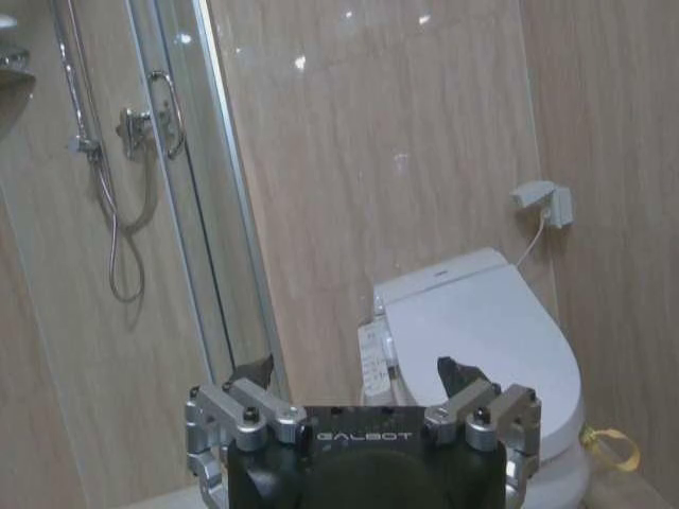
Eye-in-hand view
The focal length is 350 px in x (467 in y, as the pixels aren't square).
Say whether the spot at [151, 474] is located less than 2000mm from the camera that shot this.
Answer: yes
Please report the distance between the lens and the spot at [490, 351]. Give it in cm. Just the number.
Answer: 76.2
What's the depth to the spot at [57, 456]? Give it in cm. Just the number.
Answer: 131.7
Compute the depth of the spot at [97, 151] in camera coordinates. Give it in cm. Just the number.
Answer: 125.2
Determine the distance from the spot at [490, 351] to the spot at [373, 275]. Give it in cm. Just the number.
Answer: 56.1
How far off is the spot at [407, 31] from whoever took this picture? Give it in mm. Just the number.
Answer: 1235
